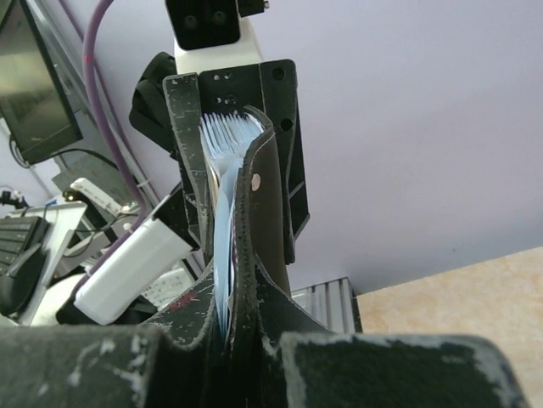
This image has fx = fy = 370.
Identify whichever of the surface at (195, 51) and the surface at (136, 144) lies farther from the camera.
1. the surface at (136, 144) 2. the surface at (195, 51)
=> 1
Identify whichever of the surface at (111, 91) and the surface at (306, 247) lies farther from the camera.
1. the surface at (306, 247) 2. the surface at (111, 91)
=> 1
Identify whichever of the surface at (517, 359) and the surface at (111, 57) lies farther from the camera.
1. the surface at (517, 359) 2. the surface at (111, 57)
=> 2
Need depth of the surface at (69, 271) from the camera.
1. 122 cm 2. 191 cm 3. 50 cm 4. 78 cm
=> 3
